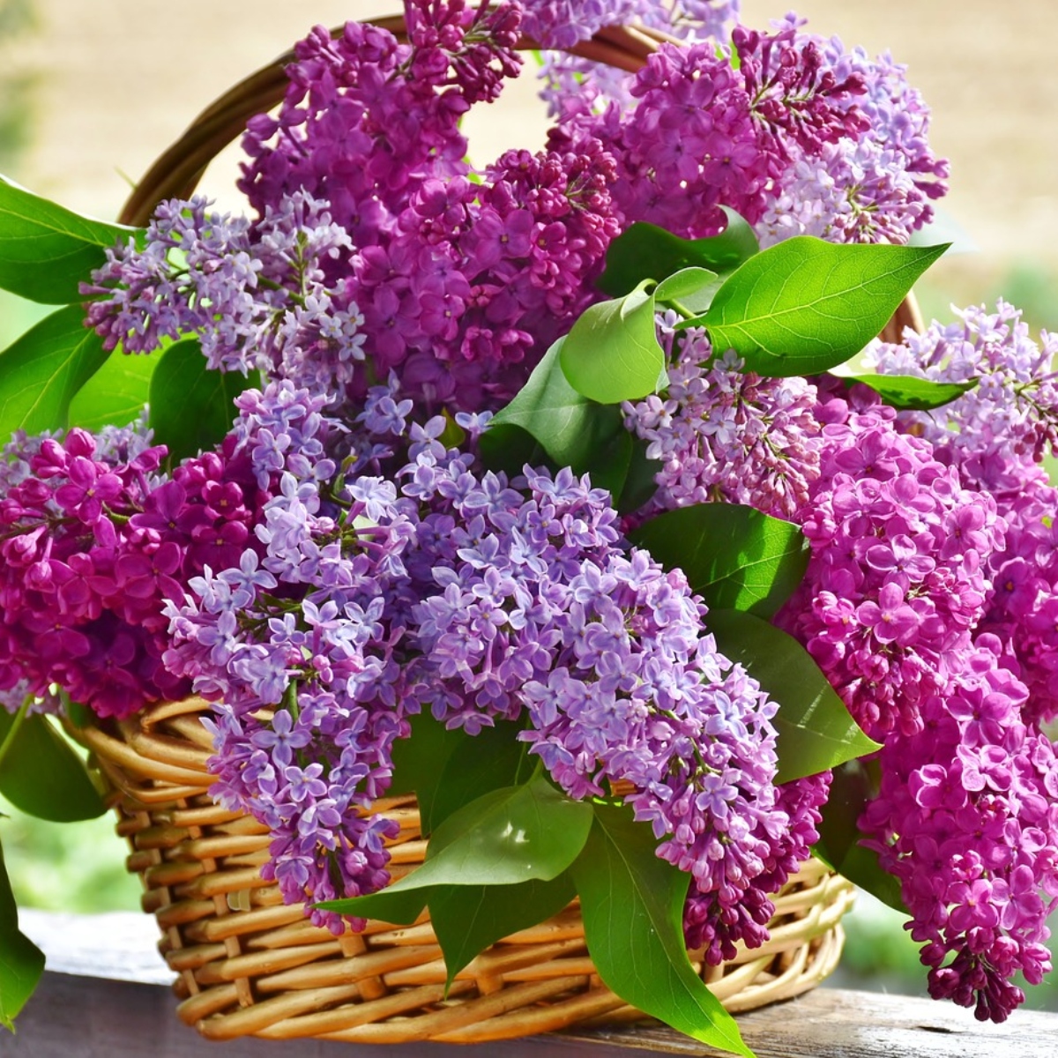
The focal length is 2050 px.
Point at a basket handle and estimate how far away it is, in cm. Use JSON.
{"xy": [270, 91], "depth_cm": 95.6}
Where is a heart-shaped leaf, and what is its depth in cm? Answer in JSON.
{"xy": [488, 847], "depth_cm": 74.2}
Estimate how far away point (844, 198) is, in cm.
87.6
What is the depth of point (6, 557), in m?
0.784
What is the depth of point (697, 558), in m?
0.812
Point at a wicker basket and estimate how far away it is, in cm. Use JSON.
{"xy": [377, 963], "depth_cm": 85.0}
